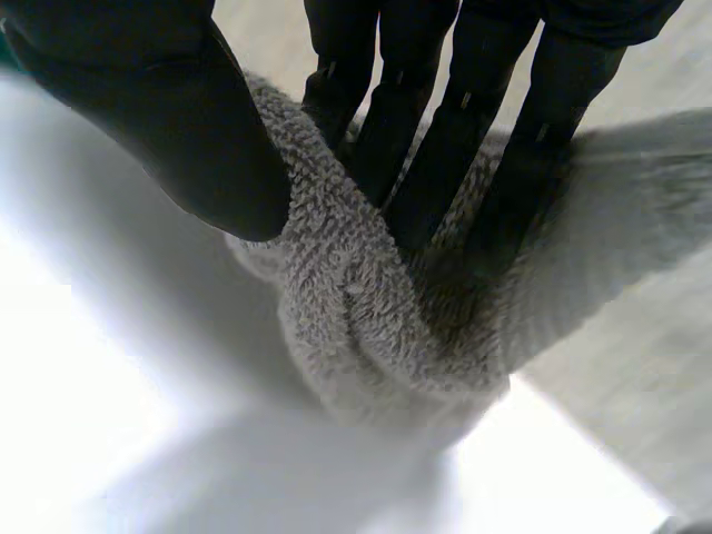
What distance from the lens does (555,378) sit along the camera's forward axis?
547 millimetres

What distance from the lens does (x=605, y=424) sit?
1.715 ft

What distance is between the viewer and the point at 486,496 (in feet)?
1.105

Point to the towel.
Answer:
[367,324]

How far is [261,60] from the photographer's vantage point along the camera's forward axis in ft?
2.474

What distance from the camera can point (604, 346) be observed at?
0.520m

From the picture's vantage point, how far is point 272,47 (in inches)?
29.30

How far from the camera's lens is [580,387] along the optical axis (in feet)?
1.754
